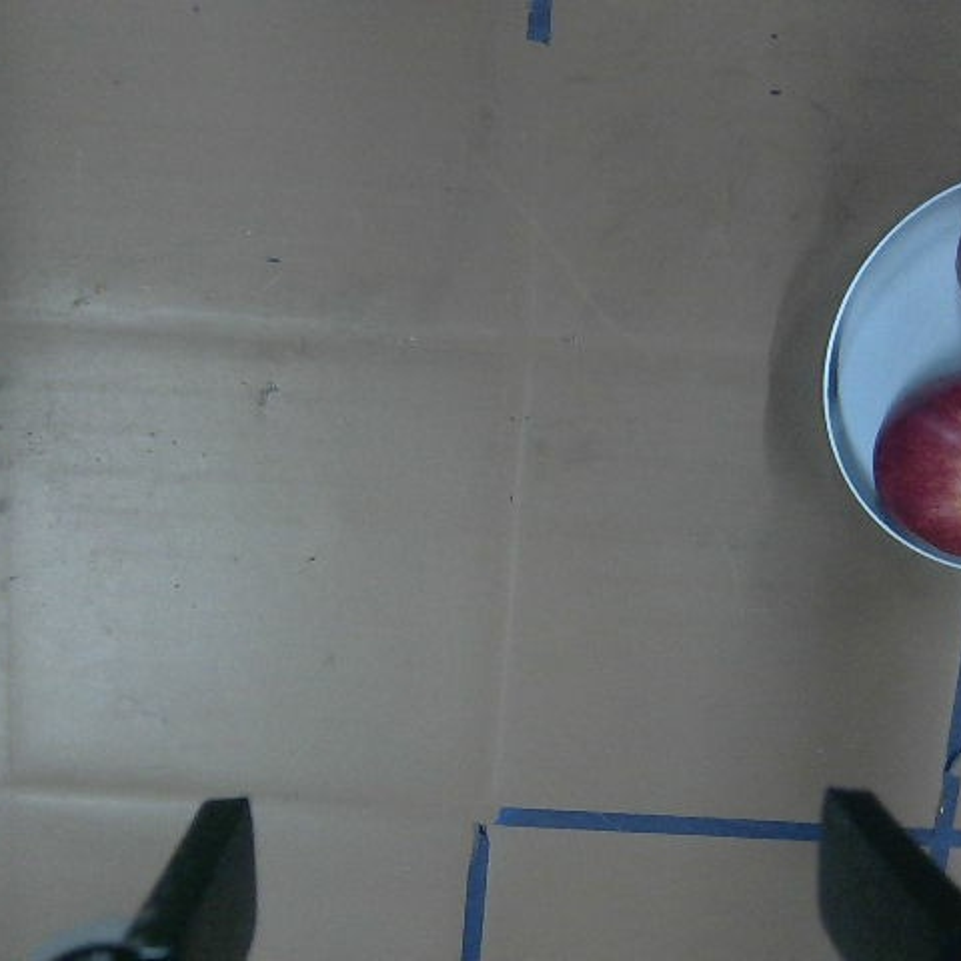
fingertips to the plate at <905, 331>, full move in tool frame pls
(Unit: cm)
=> 19.0 cm to the right, 9.9 cm up and 28.1 cm forward to reach the plate at <905, 331>.
